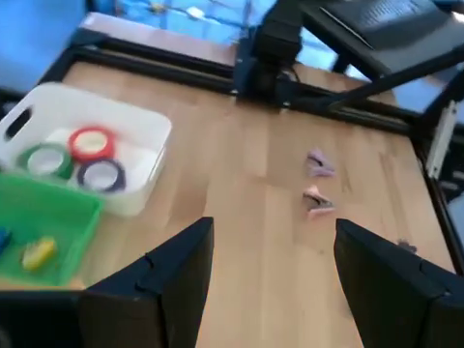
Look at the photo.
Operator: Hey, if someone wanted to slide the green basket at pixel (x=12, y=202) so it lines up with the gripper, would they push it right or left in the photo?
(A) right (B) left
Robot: A
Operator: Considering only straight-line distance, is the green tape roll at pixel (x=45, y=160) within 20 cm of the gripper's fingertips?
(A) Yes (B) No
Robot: B
